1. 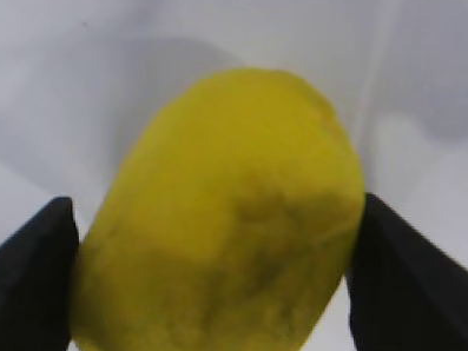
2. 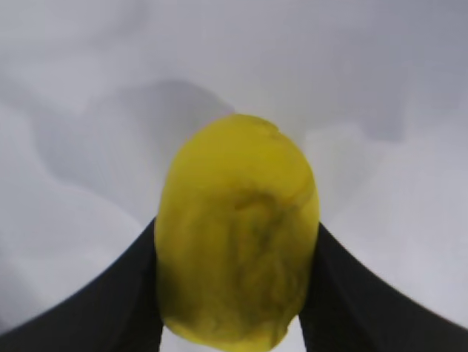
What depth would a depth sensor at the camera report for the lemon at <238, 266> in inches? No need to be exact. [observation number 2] About 4 inches from the camera.
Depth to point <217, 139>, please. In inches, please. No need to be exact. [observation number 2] Looks like 4 inches.
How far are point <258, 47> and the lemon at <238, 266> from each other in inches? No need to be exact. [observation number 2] Estimated: 3 inches.
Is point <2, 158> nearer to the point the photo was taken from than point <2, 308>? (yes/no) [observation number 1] No.
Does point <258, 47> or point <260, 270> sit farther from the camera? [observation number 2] Point <258, 47> is the farther one.
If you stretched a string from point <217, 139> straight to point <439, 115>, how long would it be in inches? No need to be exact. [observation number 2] approx 3 inches
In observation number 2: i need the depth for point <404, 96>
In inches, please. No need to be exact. Point <404, 96> sits about 4 inches away.
